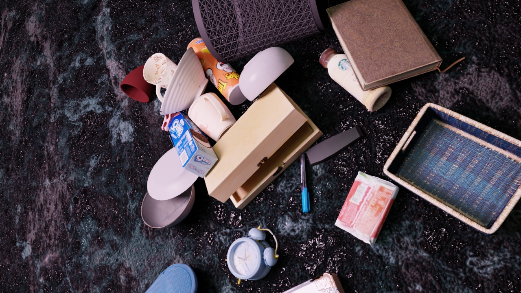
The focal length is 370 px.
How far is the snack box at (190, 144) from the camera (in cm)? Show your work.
Opposite edges: (175, 115), (206, 174)
True size ≈ 15.4 cm
Size in pixels = √((206 − 175)² + (174 − 115)²) = 67 px
Depth = focal length × true size / size in pixels = 370 × 15.4 / 67 = 85.0 cm
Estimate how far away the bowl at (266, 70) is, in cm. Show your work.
Opposite edges: (241, 92), (285, 50)
True size ≈ 13.2 cm
Size in pixels = √((285 − 241)² + (92 − 50)²) = 61 px
Depth = focal length × true size / size in pixels = 370 × 13.2 / 61 = 80.1 cm
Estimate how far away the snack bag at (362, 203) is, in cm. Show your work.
Opposite edges: (380, 178), (354, 236)
True size ≈ 11.6 cm
Size in pixels = √((380 − 354)² + (236 − 178)²) = 64 px
Depth = focal length × true size / size in pixels = 370 × 11.6 / 64 = 67.1 cm
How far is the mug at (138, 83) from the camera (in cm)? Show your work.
Opposite edges: (132, 70), (147, 102)
True size ≈ 10.1 cm
Size in pixels = √((147 − 132)² + (102 − 70)²) = 35 px
Depth = focal length × true size / size in pixels = 370 × 10.1 / 35 = 106.8 cm
